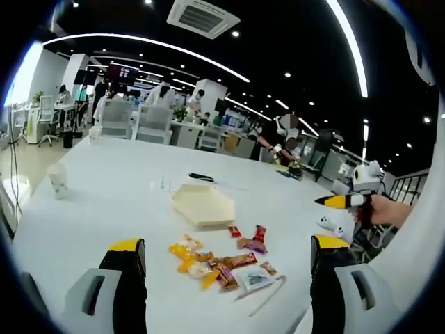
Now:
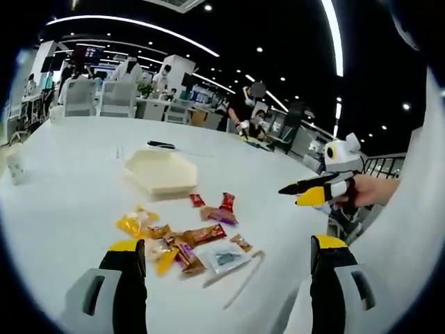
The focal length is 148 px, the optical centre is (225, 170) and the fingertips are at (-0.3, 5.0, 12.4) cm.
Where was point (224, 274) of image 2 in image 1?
[253, 291]
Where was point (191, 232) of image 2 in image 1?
[230, 258]
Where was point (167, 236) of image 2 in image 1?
[211, 261]
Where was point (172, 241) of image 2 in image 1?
[215, 264]
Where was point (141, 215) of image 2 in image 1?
[190, 243]
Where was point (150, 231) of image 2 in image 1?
[197, 255]
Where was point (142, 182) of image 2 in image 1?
[189, 215]
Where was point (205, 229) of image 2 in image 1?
[241, 256]
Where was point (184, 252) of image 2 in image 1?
[225, 273]
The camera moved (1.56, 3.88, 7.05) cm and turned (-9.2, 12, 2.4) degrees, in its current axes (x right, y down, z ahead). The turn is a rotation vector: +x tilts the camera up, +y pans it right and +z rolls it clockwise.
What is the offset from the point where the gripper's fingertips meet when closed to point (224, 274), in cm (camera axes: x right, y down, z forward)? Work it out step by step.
Match in image 1: (253, 291)
Lens distortion: too large to triangulate
Depth by eye ≈ 19.6 cm
Right of the camera ≈ -0.1 cm
Down from the camera ≈ 16.8 cm
Offset = (right, down, depth) - fingertips = (-0.1, 16.8, 19.6) - (-0.3, 5.0, 12.4) = (0.2, 11.8, 7.2) cm
Between the fingers? no
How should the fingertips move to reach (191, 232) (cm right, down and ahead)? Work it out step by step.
Match in image 1: (230, 258)
Lens distortion: too large to triangulate
Depth by eye ≈ 24.2 cm
Right of the camera ≈ -6.0 cm
Down from the camera ≈ 11.1 cm
Offset = (right, down, depth) - fingertips = (-6.0, 11.1, 24.2) - (-0.3, 5.0, 12.4) = (-5.7, 6.1, 11.8) cm
Between the fingers? no
